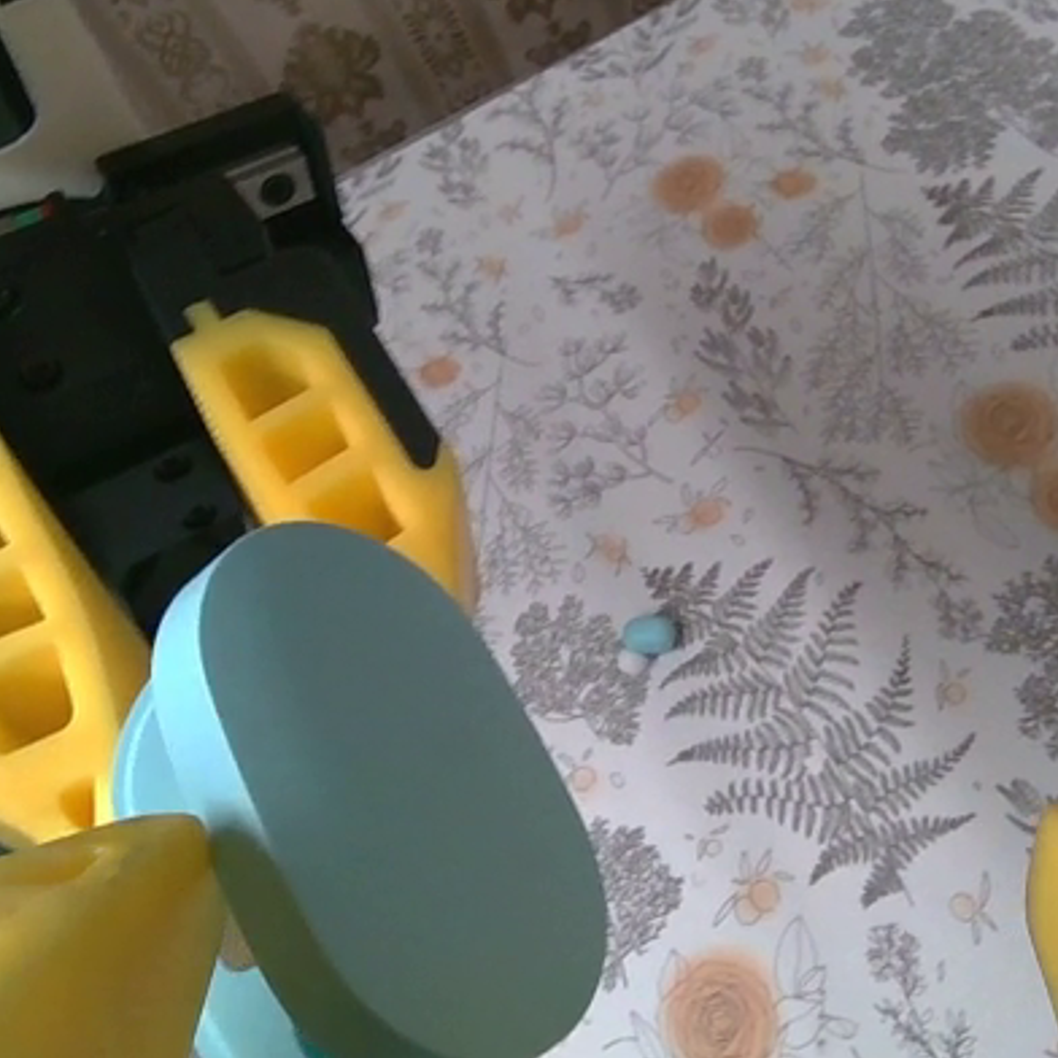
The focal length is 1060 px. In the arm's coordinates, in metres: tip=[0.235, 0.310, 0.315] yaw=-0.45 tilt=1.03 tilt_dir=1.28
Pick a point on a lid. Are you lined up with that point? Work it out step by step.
Lid: at (376, 824)
Going straight down, the gripper lands at: (872, 1051)
Offset right in the image ~ -0.025 m
Offset up in the image ~ 0.006 m
Image right, in the arm's axes = (cos(yaw), sin(yaw)) = (cos(-0.45), sin(-0.45)) = (0.900, -0.435)
Image up, in the arm's axes = (-sin(yaw), cos(yaw)) = (0.435, 0.900)
Move = offset right * image right + offset up * image up = -0.025 * (0.900, -0.435) + 0.006 * (0.435, 0.900) = (-0.020, 0.016) m
Target = tip + move = (0.235, 0.310) + (-0.020, 0.016) = (0.215, 0.326) m
Length of the move = sqrt((-0.020)**2 + 0.016**2) = 0.026 m
Lined up (within 0.02 m)? 0.026 >= 0.02, so no
